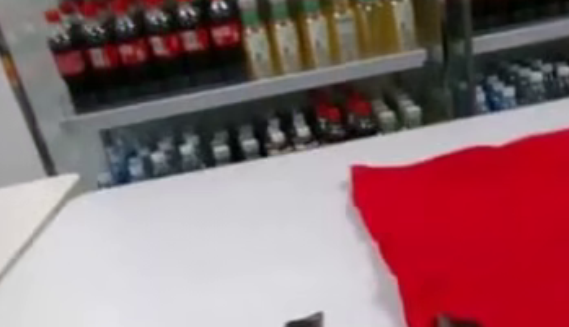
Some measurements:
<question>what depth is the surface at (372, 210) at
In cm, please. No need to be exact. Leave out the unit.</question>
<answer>40</answer>
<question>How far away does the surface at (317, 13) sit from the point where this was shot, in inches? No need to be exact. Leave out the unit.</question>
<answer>52</answer>
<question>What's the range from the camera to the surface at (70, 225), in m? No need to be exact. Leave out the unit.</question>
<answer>0.51</answer>
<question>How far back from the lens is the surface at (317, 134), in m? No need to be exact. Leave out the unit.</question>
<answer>1.42</answer>
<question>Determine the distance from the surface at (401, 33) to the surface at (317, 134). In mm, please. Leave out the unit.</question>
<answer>332</answer>
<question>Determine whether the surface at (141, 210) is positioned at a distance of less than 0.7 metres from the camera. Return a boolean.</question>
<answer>True</answer>
